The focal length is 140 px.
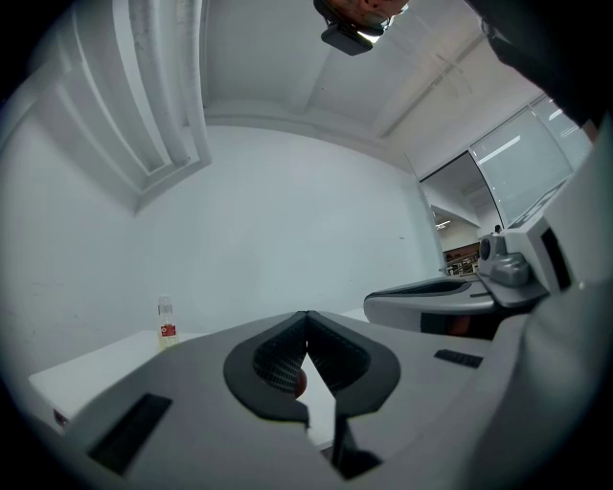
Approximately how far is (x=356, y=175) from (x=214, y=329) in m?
1.770

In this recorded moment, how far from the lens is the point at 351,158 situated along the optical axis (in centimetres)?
145.8

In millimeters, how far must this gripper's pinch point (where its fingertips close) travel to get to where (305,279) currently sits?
856

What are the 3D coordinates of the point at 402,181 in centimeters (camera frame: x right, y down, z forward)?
(136.2, -88.4, 174.7)

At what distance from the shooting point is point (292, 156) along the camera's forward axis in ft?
3.868

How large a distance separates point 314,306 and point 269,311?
0.971 ft

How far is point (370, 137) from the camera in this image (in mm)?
2059

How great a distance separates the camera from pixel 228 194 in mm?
910

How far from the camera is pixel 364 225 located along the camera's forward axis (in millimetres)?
1244

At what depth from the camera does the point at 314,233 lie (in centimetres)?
105.4

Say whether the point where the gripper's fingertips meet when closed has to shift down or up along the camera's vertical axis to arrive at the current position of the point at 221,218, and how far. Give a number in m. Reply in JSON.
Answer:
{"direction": "up", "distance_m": 0.215}

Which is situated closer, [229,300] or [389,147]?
[229,300]

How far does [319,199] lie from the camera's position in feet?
3.763

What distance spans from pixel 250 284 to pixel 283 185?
0.763 m

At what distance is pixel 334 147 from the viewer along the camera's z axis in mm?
1409

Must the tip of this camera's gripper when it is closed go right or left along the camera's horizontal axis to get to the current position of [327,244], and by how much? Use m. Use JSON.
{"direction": "right", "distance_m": 0.141}

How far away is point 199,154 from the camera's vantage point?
2.645ft

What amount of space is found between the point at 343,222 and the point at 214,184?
1038mm

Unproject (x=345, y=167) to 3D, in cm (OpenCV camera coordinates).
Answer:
(39.5, -79.2, 136.9)

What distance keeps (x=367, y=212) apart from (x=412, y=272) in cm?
82.1

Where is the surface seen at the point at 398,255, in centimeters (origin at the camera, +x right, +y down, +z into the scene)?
(92.8, 12.0, 131.5)

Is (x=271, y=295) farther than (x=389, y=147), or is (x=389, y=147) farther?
(x=389, y=147)

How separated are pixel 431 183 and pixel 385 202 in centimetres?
169.6

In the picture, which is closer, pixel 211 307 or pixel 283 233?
pixel 211 307

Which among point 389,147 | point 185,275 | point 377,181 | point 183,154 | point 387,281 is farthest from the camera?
point 389,147

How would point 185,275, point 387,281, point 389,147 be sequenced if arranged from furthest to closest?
point 389,147 → point 387,281 → point 185,275

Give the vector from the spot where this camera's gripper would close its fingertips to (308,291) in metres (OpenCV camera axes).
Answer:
(0.004, 0.268, 0.823)
